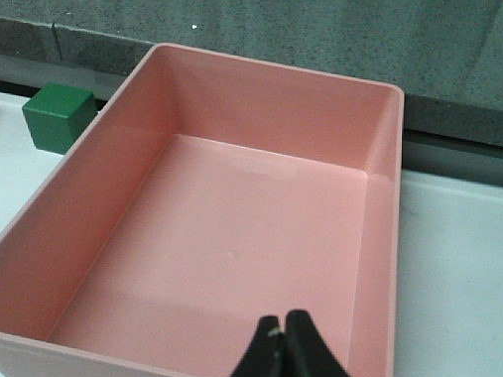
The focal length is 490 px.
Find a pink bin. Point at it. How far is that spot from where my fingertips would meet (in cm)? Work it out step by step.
Where the fingertips would meet: at (293, 351), depth ≈ 11.7 cm
Pink bin: at (85, 195), depth ≈ 37.7 cm
Ahead = object depth - fingertip depth = 37.7 - 11.7 = 26.0 cm
Right of the fingertips ≈ -15.2 cm
Down from the fingertips ≈ -4.9 cm
Straight-line distance = √(ahead² + right² + down²) = √(26.0² + (-15.2)² + (-4.9)²) = 30.5 cm
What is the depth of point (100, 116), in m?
0.383
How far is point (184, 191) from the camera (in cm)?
47.4
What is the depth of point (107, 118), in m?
0.391
